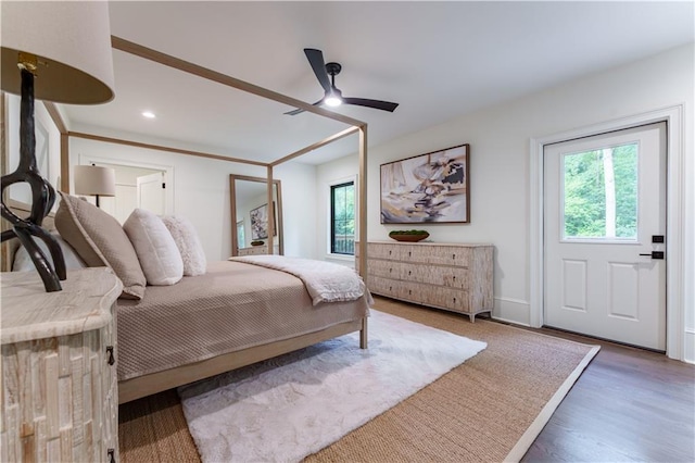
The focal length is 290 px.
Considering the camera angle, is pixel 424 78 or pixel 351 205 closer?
pixel 424 78

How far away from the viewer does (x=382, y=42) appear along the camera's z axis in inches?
84.7

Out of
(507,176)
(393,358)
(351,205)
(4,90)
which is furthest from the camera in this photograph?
(351,205)

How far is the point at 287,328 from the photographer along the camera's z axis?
1.90 metres

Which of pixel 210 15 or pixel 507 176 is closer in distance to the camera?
pixel 210 15

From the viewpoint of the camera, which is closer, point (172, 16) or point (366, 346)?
point (172, 16)

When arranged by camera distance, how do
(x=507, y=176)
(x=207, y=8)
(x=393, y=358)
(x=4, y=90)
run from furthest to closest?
(x=507, y=176)
(x=393, y=358)
(x=207, y=8)
(x=4, y=90)

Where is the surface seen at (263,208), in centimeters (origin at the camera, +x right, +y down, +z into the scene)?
(-148, -41, 510)

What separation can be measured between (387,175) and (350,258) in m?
1.70

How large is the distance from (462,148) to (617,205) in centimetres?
163

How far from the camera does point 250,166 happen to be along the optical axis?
509 centimetres

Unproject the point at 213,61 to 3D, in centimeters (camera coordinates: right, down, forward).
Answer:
(-111, -140, 239)

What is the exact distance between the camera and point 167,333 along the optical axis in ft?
4.69

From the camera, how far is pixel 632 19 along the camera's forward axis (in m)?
1.93

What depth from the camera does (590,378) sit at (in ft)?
6.58

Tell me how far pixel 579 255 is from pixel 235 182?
475 cm

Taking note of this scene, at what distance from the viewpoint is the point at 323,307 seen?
6.91 ft

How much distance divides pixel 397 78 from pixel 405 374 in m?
2.49

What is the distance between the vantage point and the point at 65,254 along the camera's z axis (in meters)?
1.23

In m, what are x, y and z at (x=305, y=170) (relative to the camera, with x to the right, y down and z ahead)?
(-0.86, -1.27, 5.98)

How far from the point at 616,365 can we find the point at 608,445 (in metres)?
1.09

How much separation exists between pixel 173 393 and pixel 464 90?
3.53m

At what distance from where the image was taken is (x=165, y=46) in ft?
7.15
